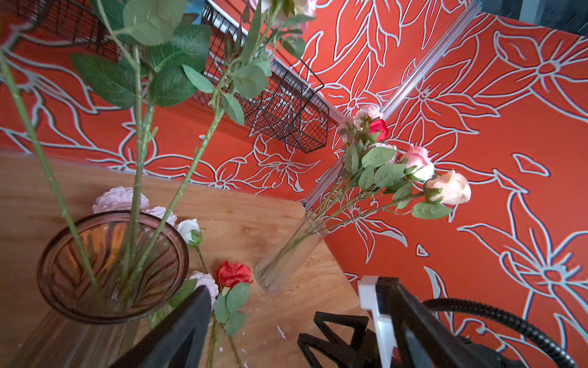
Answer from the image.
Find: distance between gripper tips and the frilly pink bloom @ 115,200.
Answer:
Approximately 40.6 centimetres.
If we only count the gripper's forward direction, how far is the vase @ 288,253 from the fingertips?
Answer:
Close to 29.3 centimetres.
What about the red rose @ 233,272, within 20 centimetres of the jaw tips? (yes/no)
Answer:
no
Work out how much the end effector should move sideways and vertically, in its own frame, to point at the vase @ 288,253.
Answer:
The alignment correction needed for the vase @ 288,253 in gripper coordinates is 1.8 centimetres to the left and 27.6 centimetres down.
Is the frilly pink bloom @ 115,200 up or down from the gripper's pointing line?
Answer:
Move down.
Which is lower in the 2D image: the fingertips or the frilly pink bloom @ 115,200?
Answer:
The fingertips are lower in the 2D image.
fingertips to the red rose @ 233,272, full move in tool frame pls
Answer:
Move 13.1 centimetres to the left, 26.8 centimetres down and 23.8 centimetres forward.
